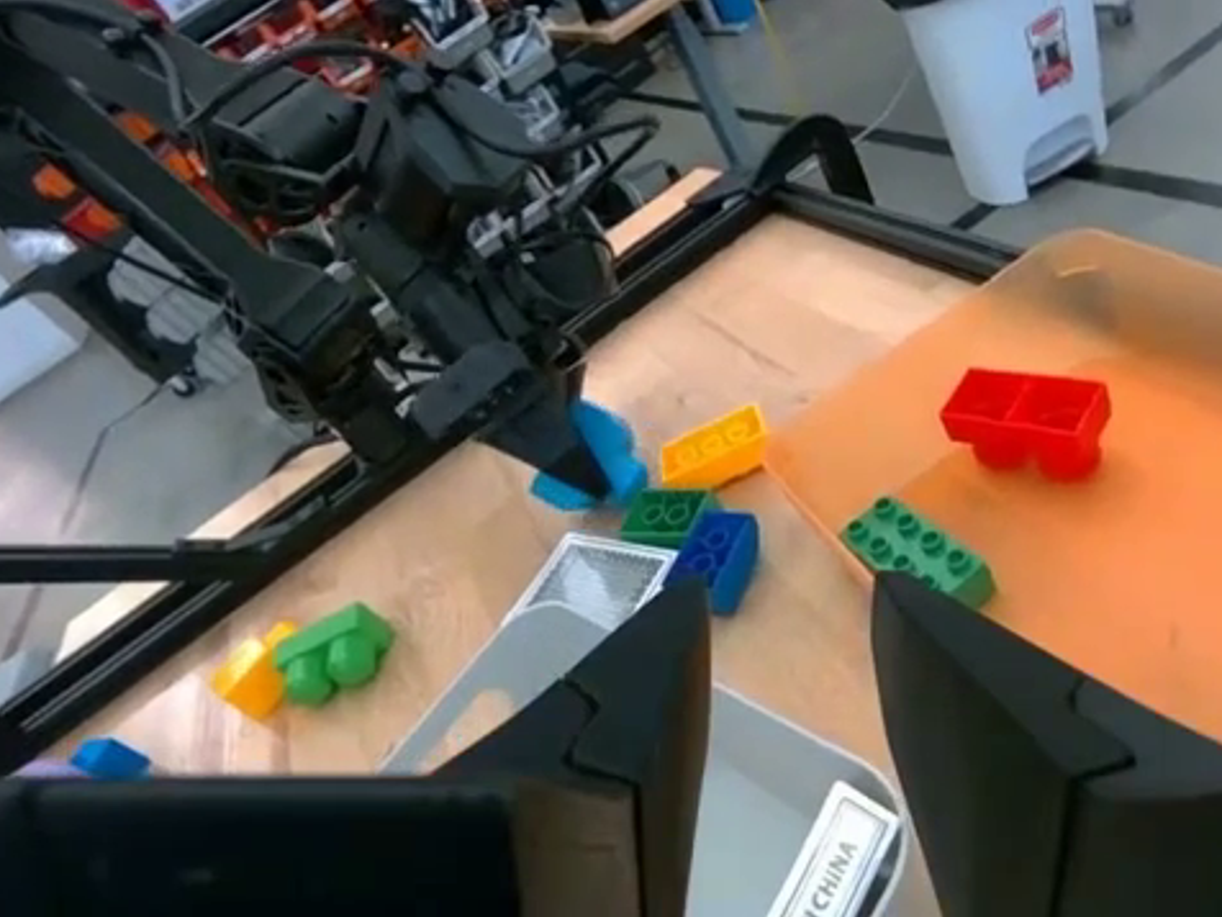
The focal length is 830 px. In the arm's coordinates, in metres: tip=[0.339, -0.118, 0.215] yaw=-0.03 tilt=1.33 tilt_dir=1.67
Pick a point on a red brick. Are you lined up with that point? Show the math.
Red brick: at (1028, 417)
Going straight down, the gripper lands: below the picture
Offset right in the picture ≈ 0.059 m
Offset up in the picture ≈ 0.224 m
Picture right, in the arm's axes = (cos(yaw), sin(yaw)) = (cos(-0.03), sin(-0.03)) = (1.000, -0.030)
Picture up, in the arm's axes = (-sin(yaw), cos(yaw)) = (0.030, 1.000)
Move = offset right · picture right + offset up · picture up = 0.059 · (1.000, -0.030) + 0.224 · (0.030, 1.000) = (0.066, 0.222) m
New position = tip + move = (0.339, -0.118) + (0.066, 0.222) = (0.405, 0.104) m
Length of the move = √(0.066² + 0.222²) = 0.232 m
Lined up (within 0.02 m)? 0.232 ≥ 0.02, so no
